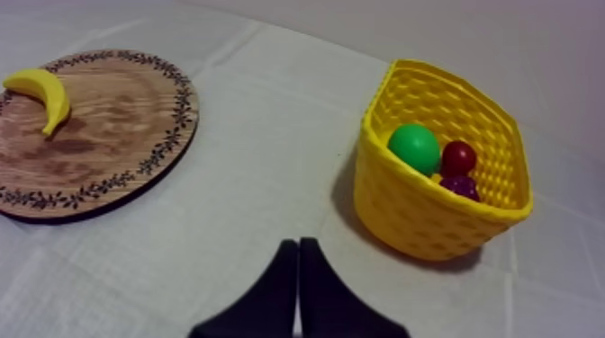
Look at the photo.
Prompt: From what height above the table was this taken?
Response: around 26.7 cm

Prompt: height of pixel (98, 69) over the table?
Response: around 0.0 cm

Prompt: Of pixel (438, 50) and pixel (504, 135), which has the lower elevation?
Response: pixel (438, 50)

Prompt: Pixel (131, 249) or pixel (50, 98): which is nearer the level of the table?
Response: pixel (131, 249)

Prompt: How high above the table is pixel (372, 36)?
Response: around 3.6 cm

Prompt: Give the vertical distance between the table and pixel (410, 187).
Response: around 9.0 cm

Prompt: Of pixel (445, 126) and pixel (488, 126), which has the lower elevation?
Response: pixel (445, 126)

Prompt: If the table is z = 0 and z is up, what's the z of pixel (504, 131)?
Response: around 8.4 cm

